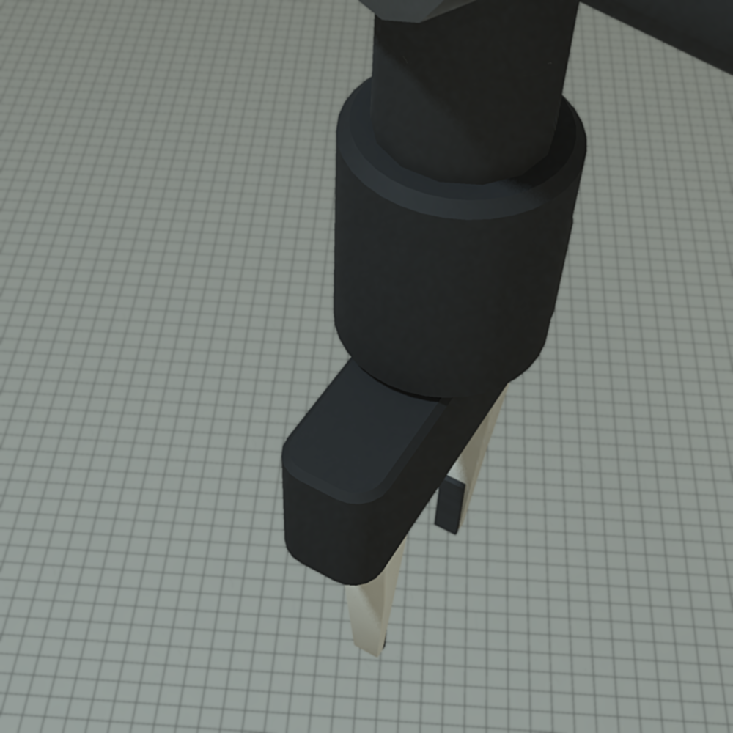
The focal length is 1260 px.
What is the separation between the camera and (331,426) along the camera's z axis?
1.044ft

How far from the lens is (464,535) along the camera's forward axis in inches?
63.18

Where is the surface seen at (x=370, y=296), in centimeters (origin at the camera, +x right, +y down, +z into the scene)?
(0.1, -1.7, 30.4)

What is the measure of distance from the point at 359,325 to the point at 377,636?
0.141 m

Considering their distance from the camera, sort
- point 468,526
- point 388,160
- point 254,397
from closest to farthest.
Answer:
point 388,160 → point 468,526 → point 254,397

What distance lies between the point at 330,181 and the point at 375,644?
169.6 cm

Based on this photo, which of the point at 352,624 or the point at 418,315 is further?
the point at 352,624

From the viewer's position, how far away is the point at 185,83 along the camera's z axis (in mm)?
2244

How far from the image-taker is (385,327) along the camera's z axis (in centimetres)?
30.8

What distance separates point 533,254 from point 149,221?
69.24 inches

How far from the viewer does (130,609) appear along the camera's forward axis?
152.3 centimetres

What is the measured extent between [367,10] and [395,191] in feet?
7.316

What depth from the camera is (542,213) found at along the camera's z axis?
0.919ft

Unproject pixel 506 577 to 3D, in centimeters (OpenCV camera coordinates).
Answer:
(17.4, 26.2, 156.3)

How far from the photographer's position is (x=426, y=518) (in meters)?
1.621

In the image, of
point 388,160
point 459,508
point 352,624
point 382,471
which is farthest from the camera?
point 459,508

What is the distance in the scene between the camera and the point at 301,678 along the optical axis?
146.6 cm

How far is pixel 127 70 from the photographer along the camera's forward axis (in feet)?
7.439

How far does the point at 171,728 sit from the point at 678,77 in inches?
58.77

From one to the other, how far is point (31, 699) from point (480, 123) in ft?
4.326

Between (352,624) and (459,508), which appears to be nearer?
(352,624)

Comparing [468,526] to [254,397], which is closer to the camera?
[468,526]

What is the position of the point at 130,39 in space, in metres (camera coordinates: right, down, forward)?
(-0.436, -0.604, 2.331)
